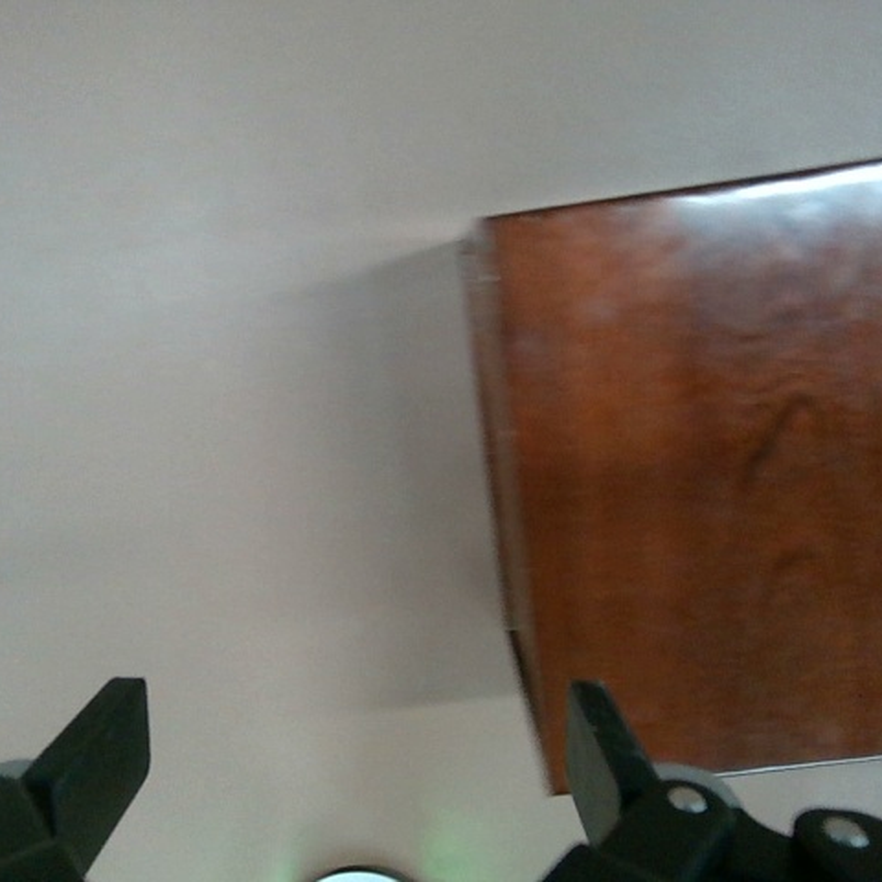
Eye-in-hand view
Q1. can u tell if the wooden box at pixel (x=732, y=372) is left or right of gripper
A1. Hmm, right.

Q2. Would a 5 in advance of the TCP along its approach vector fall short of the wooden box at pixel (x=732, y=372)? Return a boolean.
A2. True

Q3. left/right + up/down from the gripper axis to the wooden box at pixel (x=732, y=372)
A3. Shift 7.3 in to the right and 3.3 in up.

